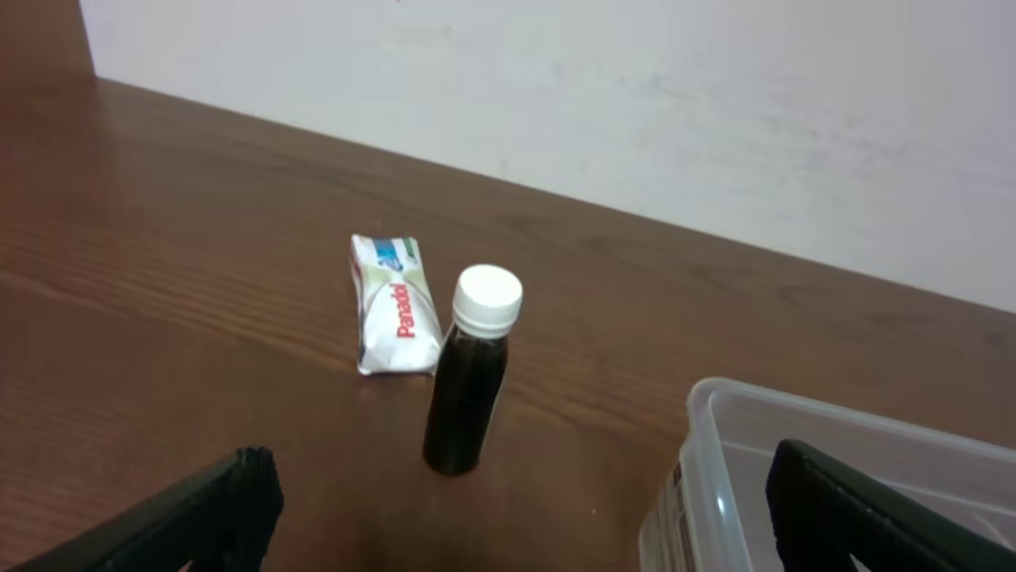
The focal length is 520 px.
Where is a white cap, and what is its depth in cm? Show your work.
Position in the image: (488, 291)
Endpoints: (478, 337), (495, 268)
Span in the image = √((495 - 478)² + (337 - 268)²) = 71 px
Physical span ≈ 3.2 cm
Distance = focal length · physical span / span in the image = 520 · 3.2 / 71 = 23.4 cm
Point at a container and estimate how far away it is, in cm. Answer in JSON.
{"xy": [707, 526], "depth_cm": 16.1}
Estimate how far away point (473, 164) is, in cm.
59.6
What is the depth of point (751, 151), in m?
0.547
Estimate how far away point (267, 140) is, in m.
0.562
